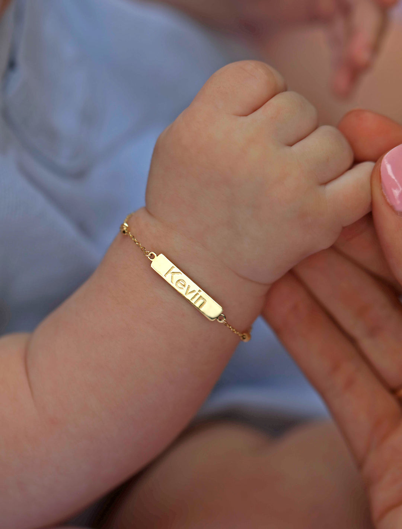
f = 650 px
Query: Tell me if the gold bracelet is nearer to the camera than 300mm.
Result: Yes
Query: Estimate the camera's range to point (81,446).
Result: 158mm
Query: What's the z-distance of point (141,311) from the camera?
Result: 155mm
